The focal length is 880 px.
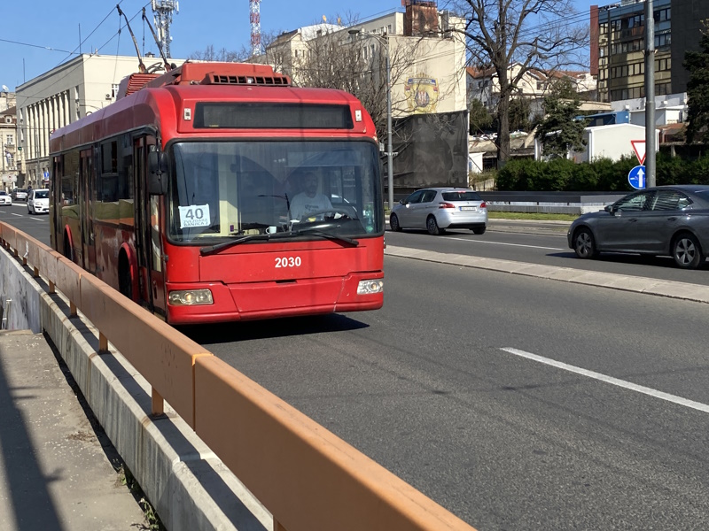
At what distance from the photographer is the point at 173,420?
17.2ft

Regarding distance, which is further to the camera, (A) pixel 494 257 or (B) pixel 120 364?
(A) pixel 494 257

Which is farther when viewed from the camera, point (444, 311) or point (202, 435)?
point (444, 311)

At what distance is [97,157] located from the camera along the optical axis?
13.0 metres

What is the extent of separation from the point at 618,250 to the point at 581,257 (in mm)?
1026

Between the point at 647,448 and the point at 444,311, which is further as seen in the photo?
the point at 444,311

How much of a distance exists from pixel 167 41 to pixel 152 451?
78.4 meters

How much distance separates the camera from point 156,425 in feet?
16.9

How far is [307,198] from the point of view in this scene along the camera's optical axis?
9.56 meters

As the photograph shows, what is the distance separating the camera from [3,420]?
723 centimetres

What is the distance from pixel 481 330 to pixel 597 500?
559 centimetres

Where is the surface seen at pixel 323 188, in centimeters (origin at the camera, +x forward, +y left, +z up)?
(963, 34, 84)

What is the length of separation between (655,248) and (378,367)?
1010 cm

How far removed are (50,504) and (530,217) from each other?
33265mm

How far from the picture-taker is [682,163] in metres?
39.3

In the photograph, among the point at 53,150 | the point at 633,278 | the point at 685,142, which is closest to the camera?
the point at 633,278

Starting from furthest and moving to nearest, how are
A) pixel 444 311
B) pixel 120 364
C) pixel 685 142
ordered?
pixel 685 142 > pixel 444 311 > pixel 120 364

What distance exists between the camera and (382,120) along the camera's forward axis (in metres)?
54.3

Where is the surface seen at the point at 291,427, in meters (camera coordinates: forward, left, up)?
(3.15, 0.23, -0.58)

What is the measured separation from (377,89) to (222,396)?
50982 mm

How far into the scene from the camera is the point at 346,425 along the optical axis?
6484 mm

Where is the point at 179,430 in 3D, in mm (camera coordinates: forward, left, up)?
(5066, 1010, -953)

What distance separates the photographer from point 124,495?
5.45 m
